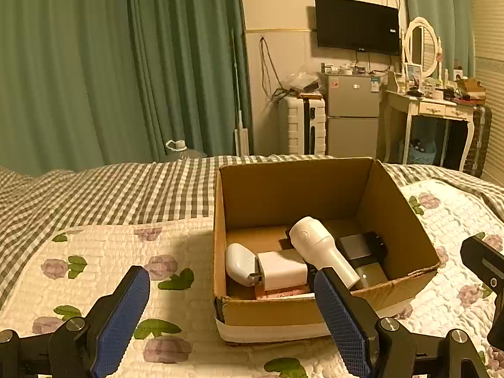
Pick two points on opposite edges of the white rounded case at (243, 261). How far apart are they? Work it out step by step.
Physical size ≈ 4.7 cm
Opposite edges: (243, 245), (243, 285)
Apparent size = 285 - 245 = 40 px
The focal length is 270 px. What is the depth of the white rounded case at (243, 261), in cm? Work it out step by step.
Depth = focal length × physical size / apparent size = 270 × 4.7 / 40 = 31.7 cm
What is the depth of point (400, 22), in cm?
153.0
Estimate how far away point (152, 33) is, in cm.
184.9
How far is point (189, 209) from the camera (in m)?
0.428
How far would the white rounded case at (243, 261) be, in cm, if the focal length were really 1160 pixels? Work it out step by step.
Depth = focal length × physical size / apparent size = 1160 × 4.7 / 40 = 136.3 cm
